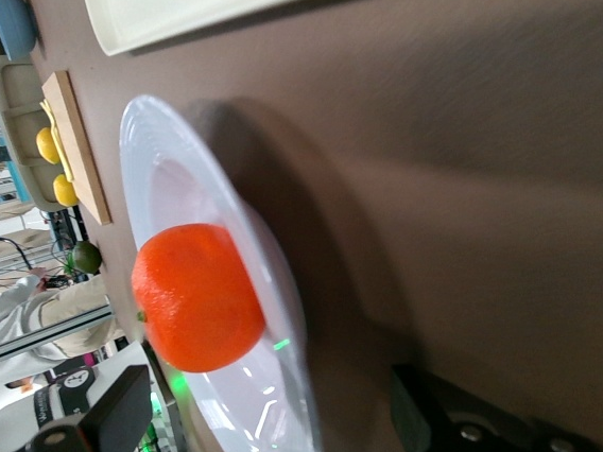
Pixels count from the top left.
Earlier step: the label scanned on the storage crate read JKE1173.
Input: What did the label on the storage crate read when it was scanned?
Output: The label on the storage crate read JKE1173.
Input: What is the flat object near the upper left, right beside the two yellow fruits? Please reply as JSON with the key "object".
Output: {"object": "wooden board"}
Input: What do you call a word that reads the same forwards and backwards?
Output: A palindrome
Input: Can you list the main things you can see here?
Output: I can see an orange fruit in a white dish, two yellow lemon-like fruits, a wooden board, a dark green round fruit, some trays, a person in the background and parts of a black gripper.
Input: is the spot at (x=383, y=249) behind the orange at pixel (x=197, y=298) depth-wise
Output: Nope
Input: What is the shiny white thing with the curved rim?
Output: It is a shallow white bowl or plate.
